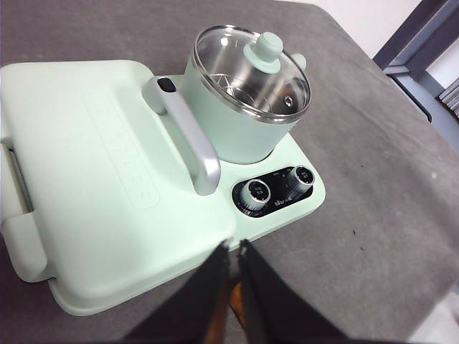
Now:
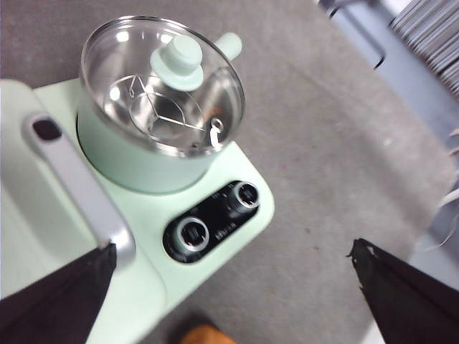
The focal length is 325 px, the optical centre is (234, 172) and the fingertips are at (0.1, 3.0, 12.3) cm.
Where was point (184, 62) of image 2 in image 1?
[270, 49]
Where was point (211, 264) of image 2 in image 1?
[270, 222]
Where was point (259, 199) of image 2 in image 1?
[313, 183]
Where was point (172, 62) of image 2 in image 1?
[261, 50]
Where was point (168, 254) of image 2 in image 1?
[236, 205]
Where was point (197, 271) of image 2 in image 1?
[259, 224]
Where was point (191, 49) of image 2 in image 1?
[276, 42]
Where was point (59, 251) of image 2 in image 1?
[164, 172]
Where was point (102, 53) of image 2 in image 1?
[209, 48]
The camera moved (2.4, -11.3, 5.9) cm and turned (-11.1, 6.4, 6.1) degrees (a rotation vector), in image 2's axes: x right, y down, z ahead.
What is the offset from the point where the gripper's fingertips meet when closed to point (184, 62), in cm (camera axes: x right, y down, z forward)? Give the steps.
In image 1: (270, 49)
Lens distortion: small
Without the rotation = (270, 49) rotated by (11.1, -6.4, -6.1) degrees = (217, -31)
Parallax in y = -31 − 62 = -93 px
Pixels from centre = -31 − 172 = -203 px
Depth = (focal length × move down − pixels from centre × move ahead) ÷ parallax = (325 × (-11.3) − (-203) × 5.9) ÷ (-93) = (-3672.5 − (-1197.7)) ÷ (-93) = -2474.8 ÷ (-93) = 26.6 cm
Right of the camera = (x − centre x) × depth ÷ focal length = (184 − 234) × 26.6 ÷ 325 = -4.1 cm
Down from the camera = (y − centre y) × depth ÷ focal length = (62 − 172) × 26.6 ÷ 325 = -9.0 cm
From the fingertips = (right, down, depth) − fingertips = (-4.1, -9.0, 26.6) − (0.1, 3.0, 12.3) = (-4.2, -12.0, 14.3) cm
Between the fingers? no
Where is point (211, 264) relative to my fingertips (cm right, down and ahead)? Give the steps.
In image 1: (270, 222)
Lens distortion: small
Without the rotation = (270, 222) rotated by (11.1, -6.4, -6.1) degrees = (235, 156)
Parallax in y = 156 − 264 = -108 px
Pixels from centre = 156 − 172 = -16 px
Depth = (focal length × move down − pixels from centre × move ahead) ÷ parallax = (325 × (-11.3) − (-16) × 5.9) ÷ (-108) = (-3672.5 − (-94.4)) ÷ (-108) = -3578.1 ÷ (-108) = 33.1 cm
Right of the camera = (x − centre x) × depth ÷ focal length = (211 − 234) × 33.1 ÷ 325 = -2.3 cm
Down from the camera = (y − centre y) × depth ÷ focal length = (264 − 172) × 33.1 ÷ 325 = 9.4 cm
From the fingertips = (right, down, depth) − fingertips = (-2.3, 9.4, 33.1) − (0.1, 3.0, 12.3) = (-2.4, 6.4, 20.8) cm
Between the fingers? no
